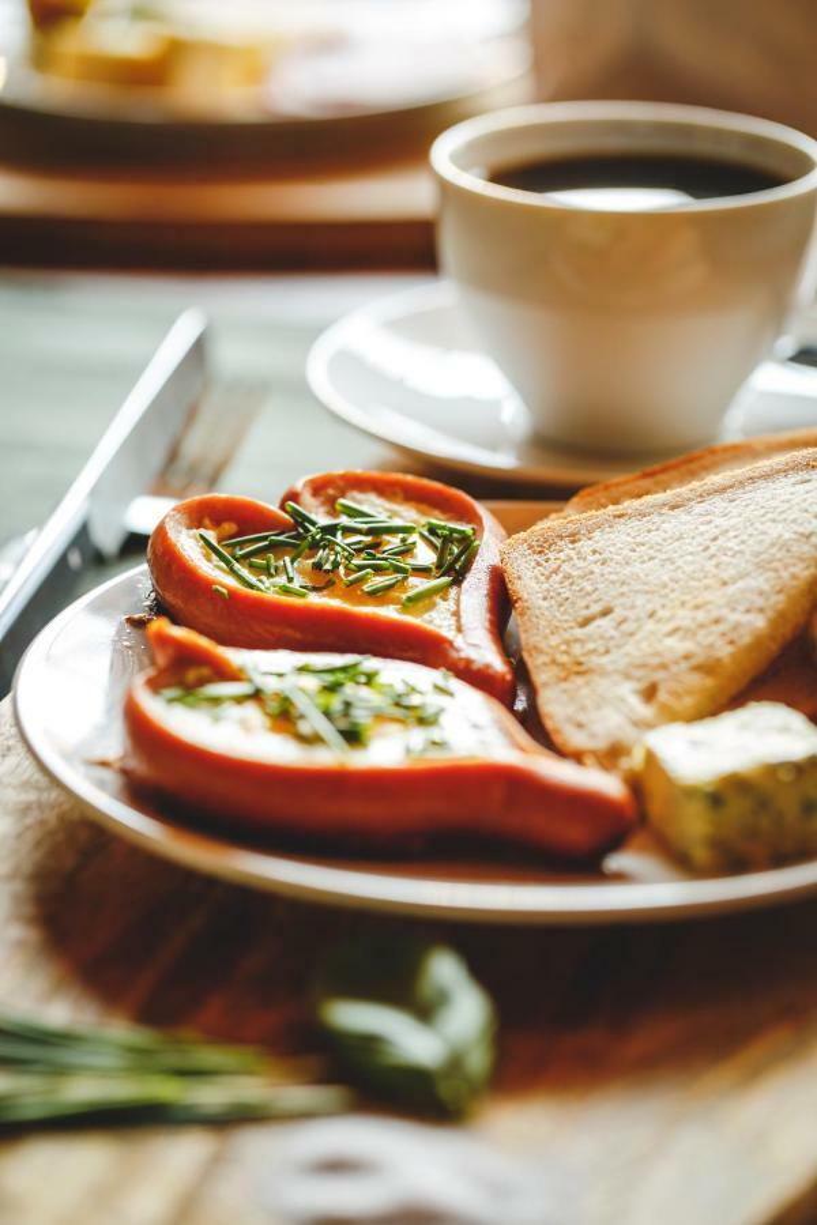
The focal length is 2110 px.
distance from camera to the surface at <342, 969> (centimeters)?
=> It's about 39.8 centimeters away.
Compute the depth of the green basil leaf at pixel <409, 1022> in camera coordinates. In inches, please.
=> Depth: 15.3 inches.
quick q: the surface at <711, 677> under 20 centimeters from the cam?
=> No
